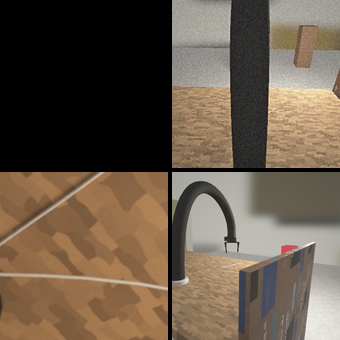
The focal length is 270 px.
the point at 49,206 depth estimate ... 19.4 centimeters
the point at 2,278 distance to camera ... 22.5 centimeters
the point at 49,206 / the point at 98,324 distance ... 13.0 centimeters
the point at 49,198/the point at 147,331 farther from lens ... the point at 147,331
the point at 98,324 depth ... 26.6 centimeters
